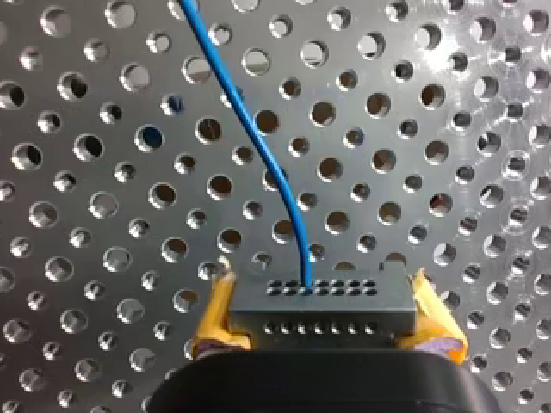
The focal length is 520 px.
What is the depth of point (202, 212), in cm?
19.1
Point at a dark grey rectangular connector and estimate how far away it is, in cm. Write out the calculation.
Pixel: (355, 312)
Edge pixels: (229, 316), (414, 303)
Size in the image = sqrt((414 - 229)^2 + (316 - 303)^2) = 185 px
Actual size ≈ 4.3 cm
Distance from the camera = focal length * actual size / size in the image = 520 * 4.3 / 185 = 12.1 cm
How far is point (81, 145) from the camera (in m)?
0.18
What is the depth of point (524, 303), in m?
0.21
